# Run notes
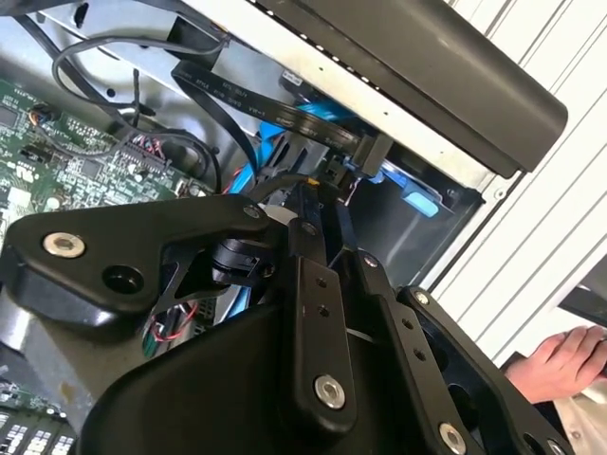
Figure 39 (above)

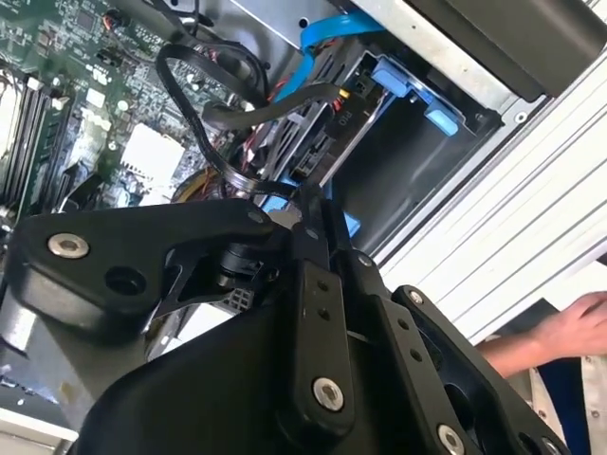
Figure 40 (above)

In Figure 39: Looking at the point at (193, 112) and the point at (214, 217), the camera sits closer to the point at (214, 217).
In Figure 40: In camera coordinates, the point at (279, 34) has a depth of 8 inches.
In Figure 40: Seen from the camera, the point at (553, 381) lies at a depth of 28 inches.
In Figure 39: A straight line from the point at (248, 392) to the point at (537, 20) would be 13 inches long.
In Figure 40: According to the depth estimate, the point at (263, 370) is 3 inches from the camera.
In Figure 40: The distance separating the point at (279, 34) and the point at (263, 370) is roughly 8 inches.
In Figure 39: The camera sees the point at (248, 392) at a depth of 3 inches.
